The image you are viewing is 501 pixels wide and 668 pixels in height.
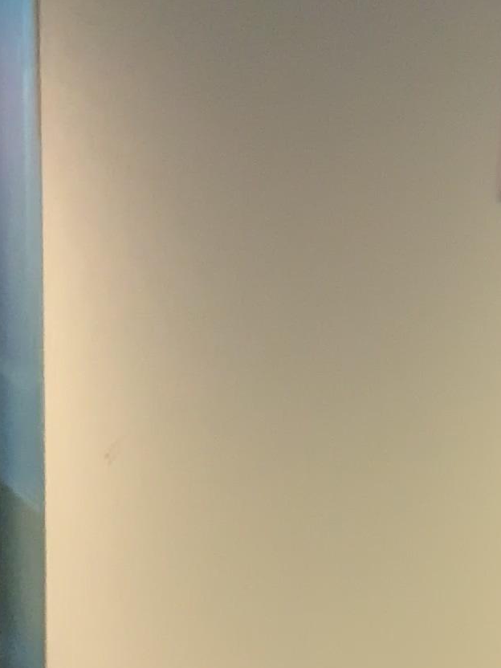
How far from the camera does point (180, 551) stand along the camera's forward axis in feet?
5.20

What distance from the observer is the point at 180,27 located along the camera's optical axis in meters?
1.50

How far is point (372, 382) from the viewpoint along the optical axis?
4.01 ft

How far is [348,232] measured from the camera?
48.9 inches

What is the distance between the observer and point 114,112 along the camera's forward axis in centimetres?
167

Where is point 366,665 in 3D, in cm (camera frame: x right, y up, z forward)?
(12, -34, 127)

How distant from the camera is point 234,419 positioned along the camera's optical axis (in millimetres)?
1449

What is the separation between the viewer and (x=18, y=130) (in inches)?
88.3

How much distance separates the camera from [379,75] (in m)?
1.19

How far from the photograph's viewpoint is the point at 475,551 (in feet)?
3.65

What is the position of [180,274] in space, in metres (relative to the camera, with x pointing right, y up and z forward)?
(-0.08, 0.07, 1.54)
